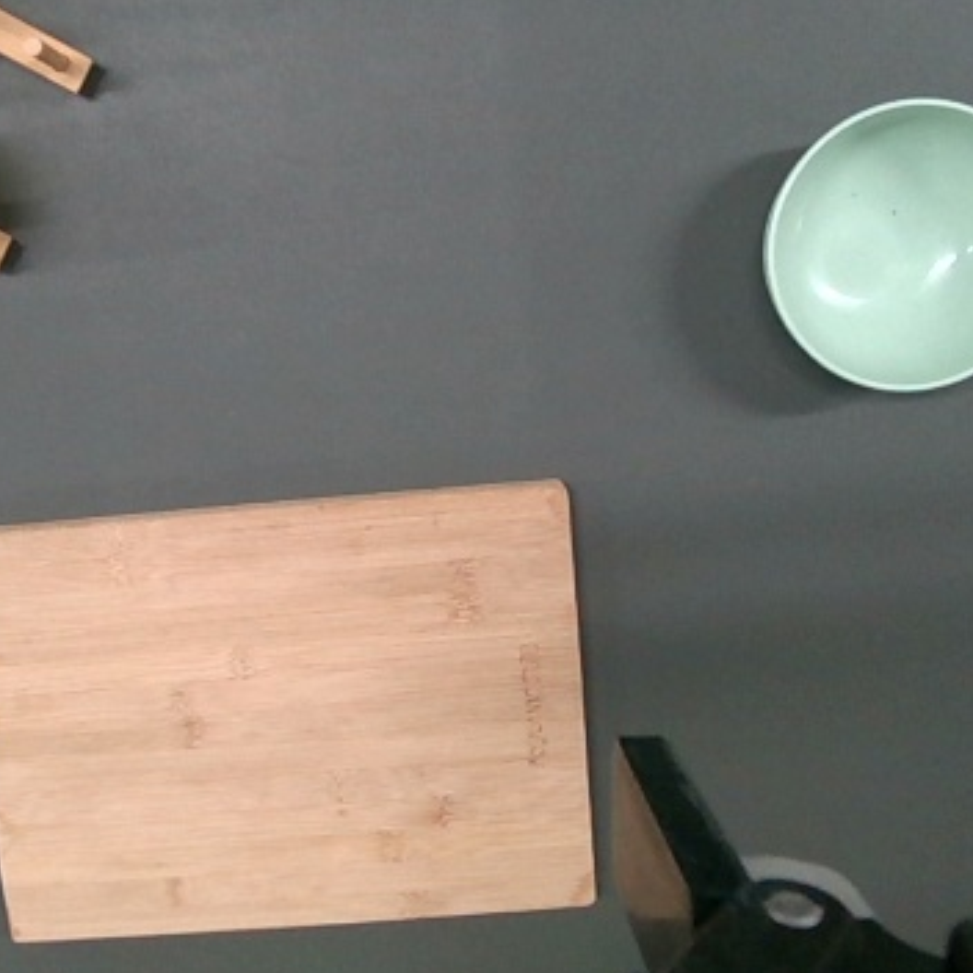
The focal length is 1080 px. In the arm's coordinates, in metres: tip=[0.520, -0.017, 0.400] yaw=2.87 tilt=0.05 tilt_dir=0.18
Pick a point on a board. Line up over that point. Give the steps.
Board: pixel (277, 700)
Spot straight below the gripper: (389, 437)
Offset right in the picture ≈ -0.062 m
Offset up in the picture ≈ -0.141 m
Picture right, in the arm's axes = (cos(yaw), sin(yaw)) = (cos(2.87), sin(2.87)) = (-0.963, 0.268)
Picture up, in the arm's axes = (-sin(yaw), cos(yaw)) = (-0.268, -0.963)
Move = offset right × picture right + offset up × picture up = -0.062 × (-0.963, 0.268) + (-0.141) × (-0.268, -0.963) = (0.097, 0.119) m
New position = tip + move = (0.520, -0.017) + (0.097, 0.119) = (0.617, 0.102) m
Length of the move = √(0.097² + 0.119²) = 0.154 m
Lined up to begin with (within 0.02 m)? 0.154 ≥ 0.02, so no
